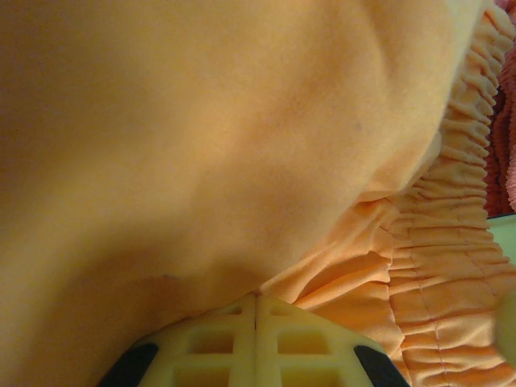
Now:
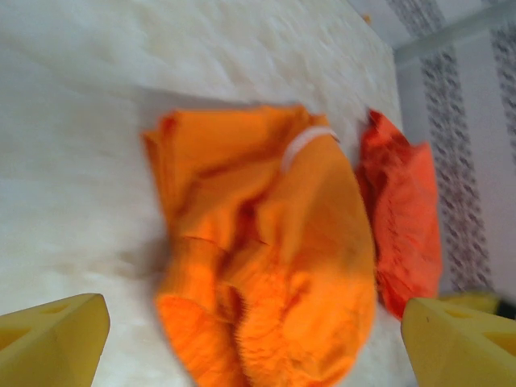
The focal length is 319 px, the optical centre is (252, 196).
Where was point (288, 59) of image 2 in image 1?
out of view
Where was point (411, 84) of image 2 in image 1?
out of view
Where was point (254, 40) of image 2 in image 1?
out of view
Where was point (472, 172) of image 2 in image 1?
out of view
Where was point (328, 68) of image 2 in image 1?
out of view
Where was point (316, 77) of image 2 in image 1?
out of view
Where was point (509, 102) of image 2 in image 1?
out of view
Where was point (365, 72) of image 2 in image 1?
out of view
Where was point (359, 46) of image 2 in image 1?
out of view
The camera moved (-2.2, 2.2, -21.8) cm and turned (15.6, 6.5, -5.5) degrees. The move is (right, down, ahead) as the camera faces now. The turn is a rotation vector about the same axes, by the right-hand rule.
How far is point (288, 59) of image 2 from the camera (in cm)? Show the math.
Match in image 1: out of view, so can't triangulate
Depth by eye ≈ 38.7 cm
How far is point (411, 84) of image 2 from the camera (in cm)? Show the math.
Match in image 1: out of view, so can't triangulate
Depth by eye ≈ 74.2 cm
